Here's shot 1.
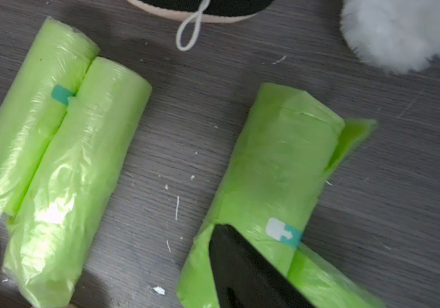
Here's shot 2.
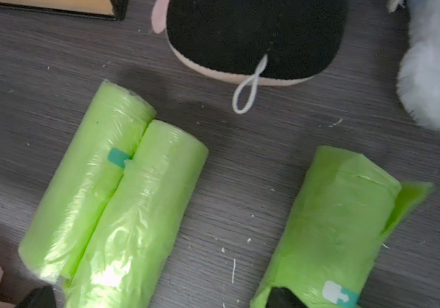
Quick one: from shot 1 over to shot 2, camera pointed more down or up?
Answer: up
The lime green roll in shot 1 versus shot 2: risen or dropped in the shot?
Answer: risen
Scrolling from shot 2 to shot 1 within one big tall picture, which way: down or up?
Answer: down
